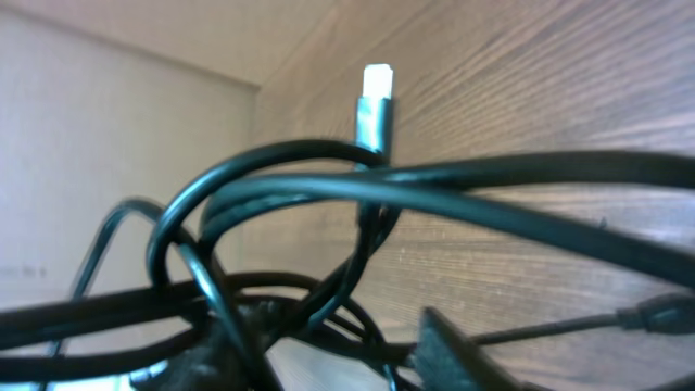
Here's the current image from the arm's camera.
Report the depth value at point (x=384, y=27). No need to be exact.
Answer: Point (x=384, y=27) sits about 50 centimetres away.
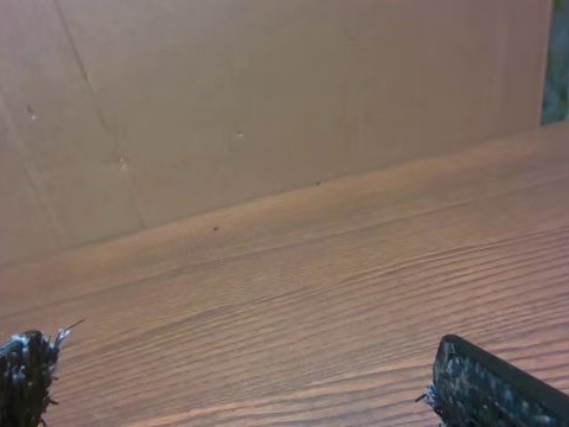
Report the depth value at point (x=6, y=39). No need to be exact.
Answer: Point (x=6, y=39) sits about 50 centimetres away.
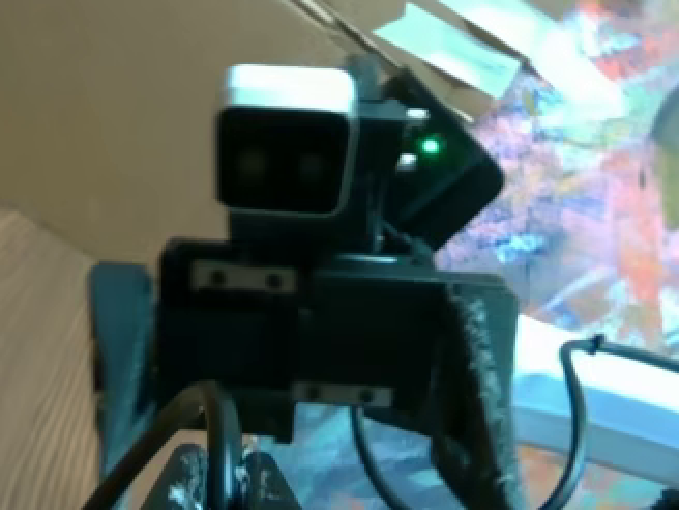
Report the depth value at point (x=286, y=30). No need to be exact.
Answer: Point (x=286, y=30) sits about 81 centimetres away.
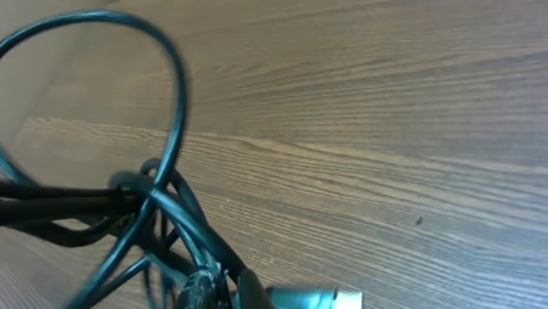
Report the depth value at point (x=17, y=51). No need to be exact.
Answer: Point (x=17, y=51) sits about 87 centimetres away.
